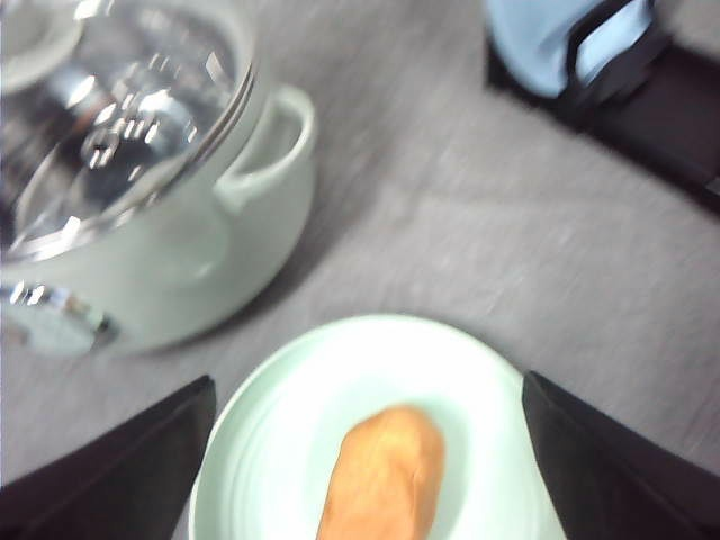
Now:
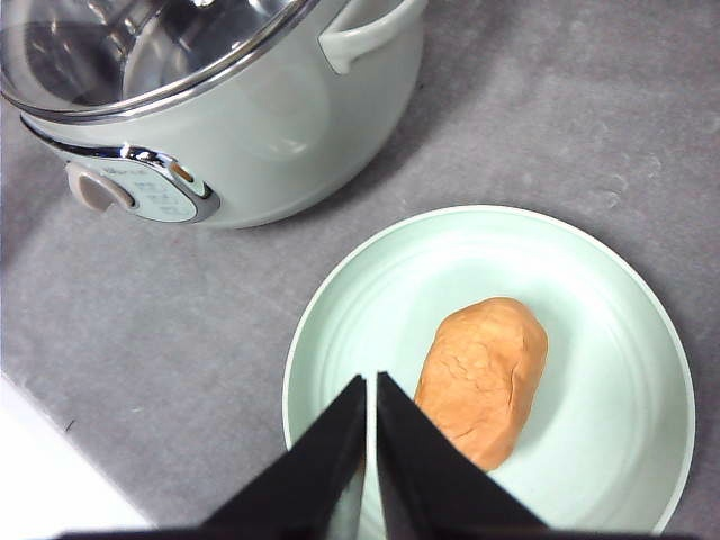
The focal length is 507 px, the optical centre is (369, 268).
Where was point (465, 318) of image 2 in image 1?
[366, 429]
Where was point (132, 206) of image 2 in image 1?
[22, 344]
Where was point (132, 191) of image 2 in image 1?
[24, 326]
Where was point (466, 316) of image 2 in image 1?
[367, 427]
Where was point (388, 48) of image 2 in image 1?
[283, 184]
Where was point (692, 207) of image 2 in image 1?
[555, 307]
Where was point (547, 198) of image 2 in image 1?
[435, 305]
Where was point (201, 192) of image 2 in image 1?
[99, 323]
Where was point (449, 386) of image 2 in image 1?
[354, 500]
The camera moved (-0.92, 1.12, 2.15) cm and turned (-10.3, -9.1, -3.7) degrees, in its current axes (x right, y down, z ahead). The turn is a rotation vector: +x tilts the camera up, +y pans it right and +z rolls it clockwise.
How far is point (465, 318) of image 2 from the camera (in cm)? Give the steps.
In image 1: (366, 429)
Lens distortion: small
With the camera's turn undone = (366, 429) rotated by (10.3, 9.1, 3.7) degrees = (439, 336)
Parallax in x = 439 − 465 = -26 px
Pixels from centre = 439 − 369 = 70 px
Depth = (focal length × move right − pixels from centre × move ahead) / parallax = (507 × (-0.92) − 70 × 2.15) / (-26) = (-466.44 − 150.5) / (-26) = -616.94 / (-26) = 23.7 cm
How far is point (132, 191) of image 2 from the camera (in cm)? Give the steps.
In image 1: (24, 326)
Lens distortion: small
With the camera's turn undone = (24, 326) rotated by (10.3, 9.1, 3.7) degrees = (131, 215)
Parallax in y = 215 − 191 = 24 px
Pixels from centre = 215 − 268 = -53 px
Depth = (focal length × move down − pixels from centre × move ahead) / parallax = (507 × 1.12 − (-53) × 2.15) / 24 = (567.84 − (-113.95)) / 24 = 681.79 / 24 = 28.4 cm
